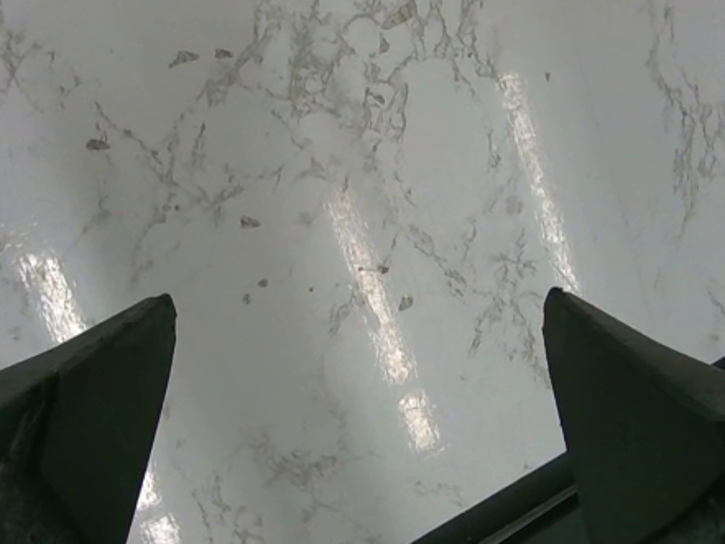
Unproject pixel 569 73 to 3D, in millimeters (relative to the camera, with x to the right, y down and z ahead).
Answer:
(134, -128, 407)

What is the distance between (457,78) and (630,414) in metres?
0.311

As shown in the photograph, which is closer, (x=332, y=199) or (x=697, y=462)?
(x=697, y=462)

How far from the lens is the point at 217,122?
1.097ft

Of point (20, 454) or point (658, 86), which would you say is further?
point (658, 86)

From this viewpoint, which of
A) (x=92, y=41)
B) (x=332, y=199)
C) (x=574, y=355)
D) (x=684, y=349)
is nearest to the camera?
(x=574, y=355)

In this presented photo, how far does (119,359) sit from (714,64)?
0.474 m

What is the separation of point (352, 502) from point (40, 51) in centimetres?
29.4

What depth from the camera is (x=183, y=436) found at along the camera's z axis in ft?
1.136

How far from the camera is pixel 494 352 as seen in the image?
0.408 metres

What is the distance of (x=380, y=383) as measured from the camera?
1.257 ft

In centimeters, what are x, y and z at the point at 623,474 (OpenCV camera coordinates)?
(4.2, 3.3, 10.7)

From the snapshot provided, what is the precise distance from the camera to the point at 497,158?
39.5cm

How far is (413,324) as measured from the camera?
0.387 m

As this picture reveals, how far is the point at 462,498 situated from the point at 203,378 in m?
0.181

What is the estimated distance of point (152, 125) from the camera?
1.061 ft

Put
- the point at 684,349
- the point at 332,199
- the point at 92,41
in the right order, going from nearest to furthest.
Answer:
the point at 92,41 < the point at 332,199 < the point at 684,349

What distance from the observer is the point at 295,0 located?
34.1 centimetres

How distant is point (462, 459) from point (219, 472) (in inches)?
5.87

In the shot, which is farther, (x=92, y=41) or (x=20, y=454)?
(x=92, y=41)

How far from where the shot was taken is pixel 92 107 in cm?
31.3

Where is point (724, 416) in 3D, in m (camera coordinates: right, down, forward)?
(0.044, 0.018, 0.080)

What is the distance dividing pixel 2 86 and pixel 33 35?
0.029 meters
